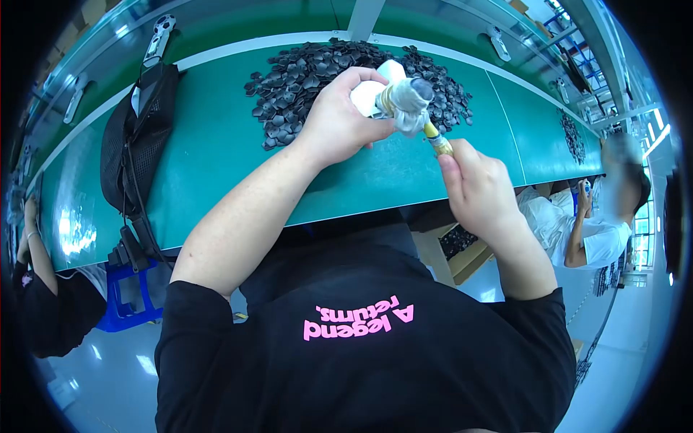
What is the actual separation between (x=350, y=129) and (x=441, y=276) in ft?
2.64

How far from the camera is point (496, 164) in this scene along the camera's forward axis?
0.18m

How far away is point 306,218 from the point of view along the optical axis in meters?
0.31

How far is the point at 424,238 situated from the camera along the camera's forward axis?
0.87 metres

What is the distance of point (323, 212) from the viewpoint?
0.32 meters

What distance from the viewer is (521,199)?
89.0 centimetres

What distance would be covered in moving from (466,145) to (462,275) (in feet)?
2.81

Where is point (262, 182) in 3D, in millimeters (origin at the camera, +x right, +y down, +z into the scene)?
(-85, -42, 219)

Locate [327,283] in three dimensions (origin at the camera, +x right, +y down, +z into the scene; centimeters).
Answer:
(-2.5, 9.0, 32.0)

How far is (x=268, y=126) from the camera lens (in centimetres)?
29.7

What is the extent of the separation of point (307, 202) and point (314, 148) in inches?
4.22

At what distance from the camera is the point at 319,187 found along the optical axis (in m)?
0.32

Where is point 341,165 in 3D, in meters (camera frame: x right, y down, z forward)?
(-0.004, -0.085, 0.324)

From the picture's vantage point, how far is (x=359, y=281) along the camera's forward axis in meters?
0.31

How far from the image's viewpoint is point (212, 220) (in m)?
0.22
